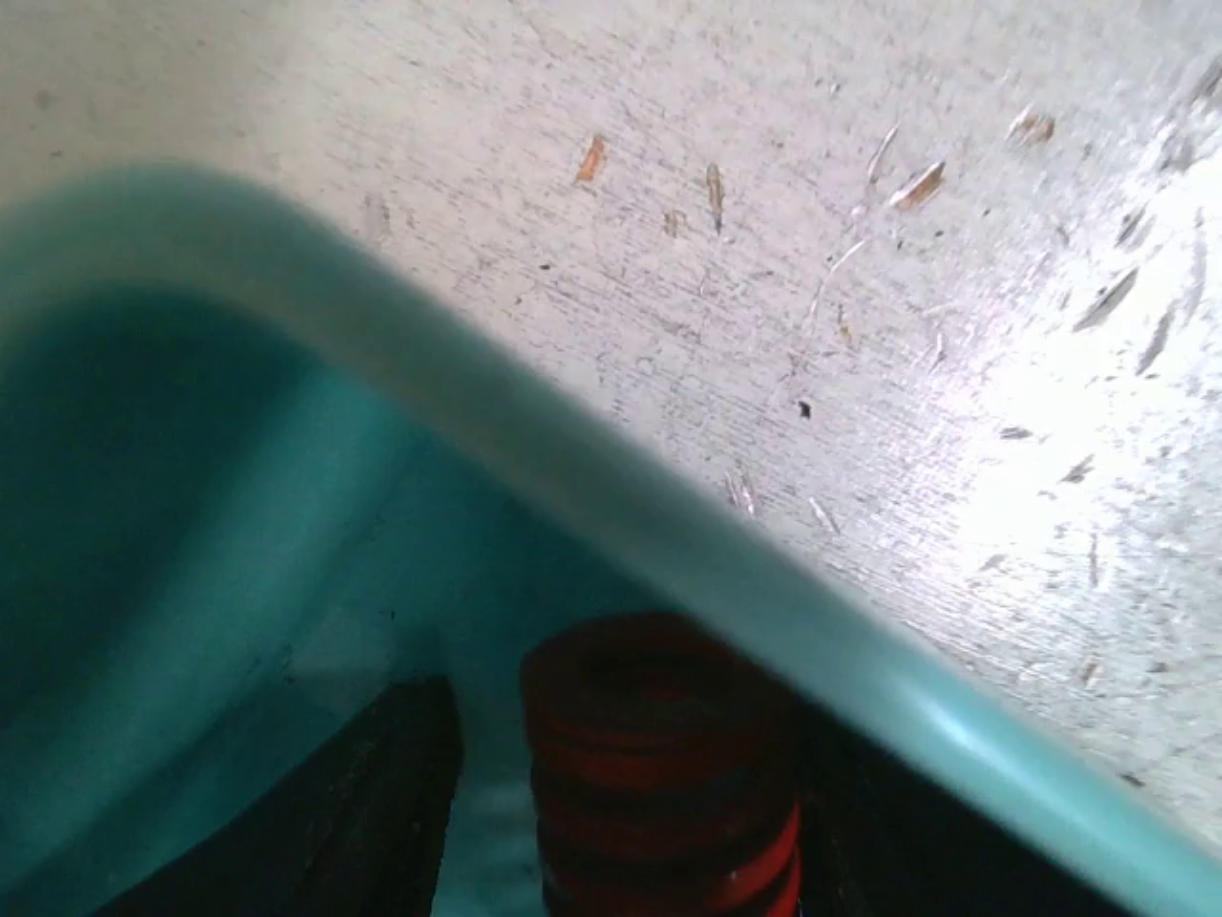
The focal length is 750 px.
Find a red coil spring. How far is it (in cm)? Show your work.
Pixel: (663, 784)
Edge pixels: (533, 780), (794, 759)
Apparent span = sqrt((794 - 533)^2 + (780 - 759)^2) = 262 px
True span ≈ 3.1 cm
Distance = focal length * true span / apparent span = 750 * 3.1 / 262 = 8.9 cm
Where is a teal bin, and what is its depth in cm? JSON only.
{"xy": [291, 497], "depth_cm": 9.5}
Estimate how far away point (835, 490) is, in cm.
9.9
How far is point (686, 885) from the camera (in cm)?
8.1
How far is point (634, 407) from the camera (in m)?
0.096
